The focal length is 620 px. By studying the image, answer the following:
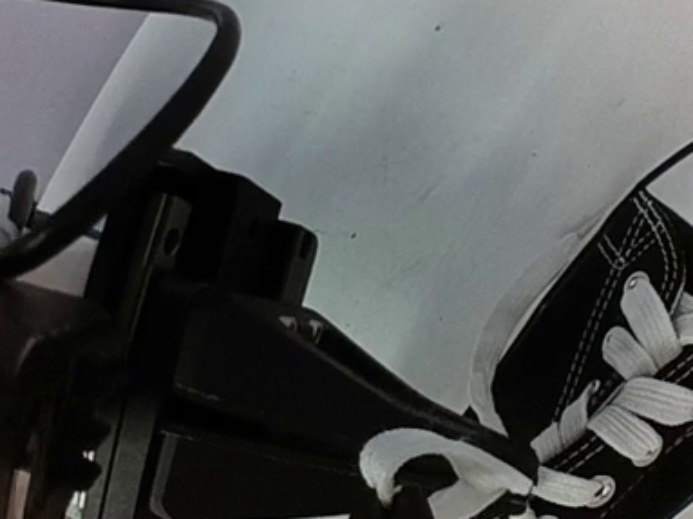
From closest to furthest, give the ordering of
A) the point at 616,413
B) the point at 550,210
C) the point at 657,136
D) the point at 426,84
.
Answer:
the point at 616,413 → the point at 657,136 → the point at 550,210 → the point at 426,84

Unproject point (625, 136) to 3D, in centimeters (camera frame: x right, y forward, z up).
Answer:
(10.5, 21.6, 4.5)

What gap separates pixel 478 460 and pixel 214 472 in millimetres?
53

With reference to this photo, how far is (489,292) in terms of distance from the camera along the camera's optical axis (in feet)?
0.781

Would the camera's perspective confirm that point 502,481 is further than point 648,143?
No

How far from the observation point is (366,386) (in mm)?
124

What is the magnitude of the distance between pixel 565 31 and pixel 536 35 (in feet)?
0.046

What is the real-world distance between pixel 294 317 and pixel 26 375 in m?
0.093

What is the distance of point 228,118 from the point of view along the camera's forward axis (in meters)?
0.387

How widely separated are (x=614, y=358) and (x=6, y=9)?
55.8 cm

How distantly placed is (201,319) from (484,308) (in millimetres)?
142

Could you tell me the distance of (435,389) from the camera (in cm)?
24.2

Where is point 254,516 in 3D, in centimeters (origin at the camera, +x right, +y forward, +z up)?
(-1.9, 12.0, -5.3)

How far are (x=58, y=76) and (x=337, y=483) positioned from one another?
1.789ft

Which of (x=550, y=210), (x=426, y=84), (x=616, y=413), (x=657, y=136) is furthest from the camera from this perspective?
(x=426, y=84)

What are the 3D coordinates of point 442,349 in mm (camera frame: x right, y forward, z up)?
(38, 245, -36)

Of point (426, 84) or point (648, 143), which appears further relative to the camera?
point (426, 84)

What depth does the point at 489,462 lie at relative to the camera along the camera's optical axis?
0.407 feet

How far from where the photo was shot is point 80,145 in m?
0.541

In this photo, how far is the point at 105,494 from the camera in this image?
4.73 inches

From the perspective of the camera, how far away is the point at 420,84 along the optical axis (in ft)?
0.949

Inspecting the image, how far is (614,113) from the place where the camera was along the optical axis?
0.221 metres

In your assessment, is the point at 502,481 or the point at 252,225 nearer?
the point at 502,481
